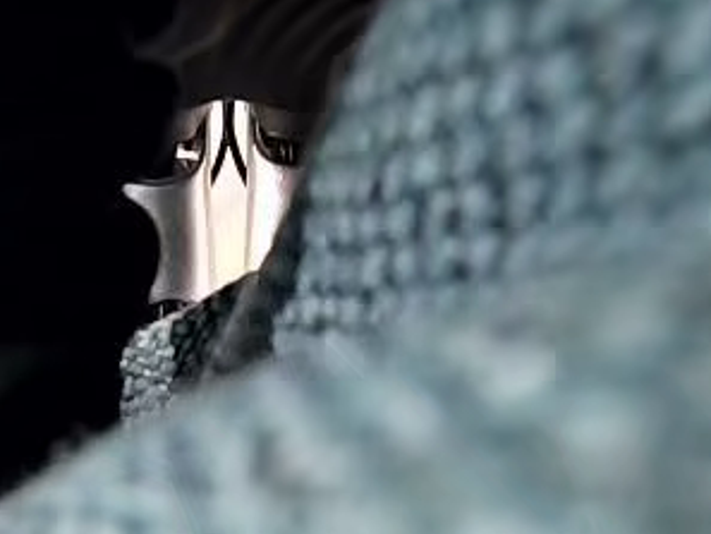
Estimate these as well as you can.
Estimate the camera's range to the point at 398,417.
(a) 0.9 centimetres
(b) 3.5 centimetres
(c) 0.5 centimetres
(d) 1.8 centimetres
(b) 3.5 centimetres
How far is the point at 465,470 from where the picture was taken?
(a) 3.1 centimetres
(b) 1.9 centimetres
(a) 3.1 centimetres
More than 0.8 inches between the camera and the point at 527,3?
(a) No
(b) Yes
(b) Yes
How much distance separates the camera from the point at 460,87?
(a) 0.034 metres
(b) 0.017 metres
(a) 0.034 metres
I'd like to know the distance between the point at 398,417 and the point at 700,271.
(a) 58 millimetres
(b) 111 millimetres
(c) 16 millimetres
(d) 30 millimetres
(c) 16 millimetres
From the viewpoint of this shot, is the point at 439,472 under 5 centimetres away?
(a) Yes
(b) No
(a) Yes
